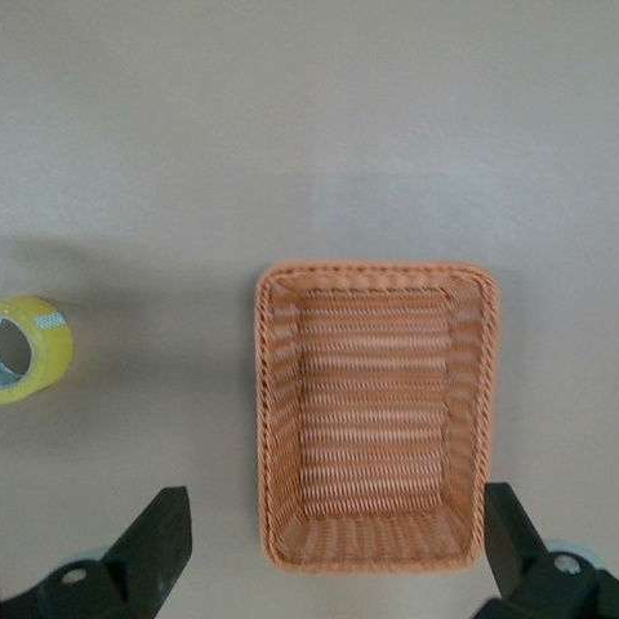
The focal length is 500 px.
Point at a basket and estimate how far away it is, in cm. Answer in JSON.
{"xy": [274, 412], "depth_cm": 52.8}
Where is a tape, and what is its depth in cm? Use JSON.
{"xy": [49, 359], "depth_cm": 52.8}
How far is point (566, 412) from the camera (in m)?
0.586
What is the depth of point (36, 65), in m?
0.518
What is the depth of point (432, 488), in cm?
59.5
